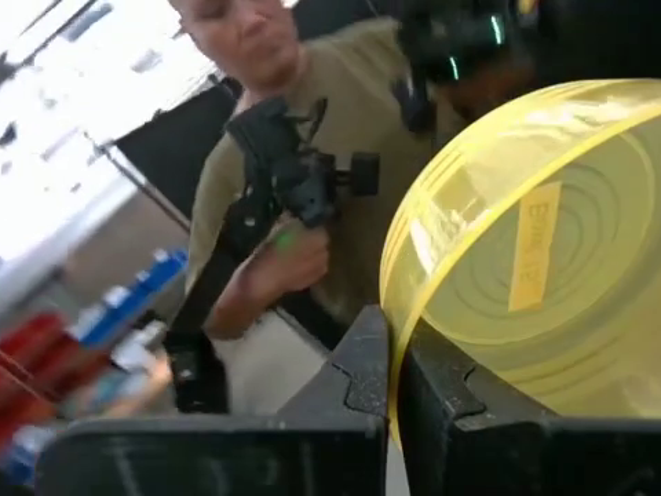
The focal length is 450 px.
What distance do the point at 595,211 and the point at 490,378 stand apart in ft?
0.283

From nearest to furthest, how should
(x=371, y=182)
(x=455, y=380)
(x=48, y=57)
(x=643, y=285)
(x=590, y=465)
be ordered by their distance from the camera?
1. (x=590, y=465)
2. (x=455, y=380)
3. (x=643, y=285)
4. (x=371, y=182)
5. (x=48, y=57)

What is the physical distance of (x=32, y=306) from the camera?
317.8 cm

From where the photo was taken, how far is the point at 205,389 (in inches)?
20.98

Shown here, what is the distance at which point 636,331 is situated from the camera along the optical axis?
0.141 meters

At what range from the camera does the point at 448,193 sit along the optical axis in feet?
0.321

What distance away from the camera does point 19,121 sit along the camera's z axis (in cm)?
298.6

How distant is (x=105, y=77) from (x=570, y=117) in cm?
346.9

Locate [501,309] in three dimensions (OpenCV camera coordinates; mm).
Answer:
(56, 20, 144)

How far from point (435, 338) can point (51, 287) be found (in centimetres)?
368.3

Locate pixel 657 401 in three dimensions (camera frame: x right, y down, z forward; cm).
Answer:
(10.4, 4.9, 13.6)

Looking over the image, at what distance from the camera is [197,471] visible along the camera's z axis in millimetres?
36

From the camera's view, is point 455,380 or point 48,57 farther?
point 48,57

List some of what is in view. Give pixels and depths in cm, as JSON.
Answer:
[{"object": "control handle", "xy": [302, 179], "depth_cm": 51.3}]

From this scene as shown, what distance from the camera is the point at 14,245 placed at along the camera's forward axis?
312.5 cm

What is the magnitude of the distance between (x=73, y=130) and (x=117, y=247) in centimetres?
83.0

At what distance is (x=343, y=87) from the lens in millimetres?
681

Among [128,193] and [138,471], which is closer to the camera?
[138,471]
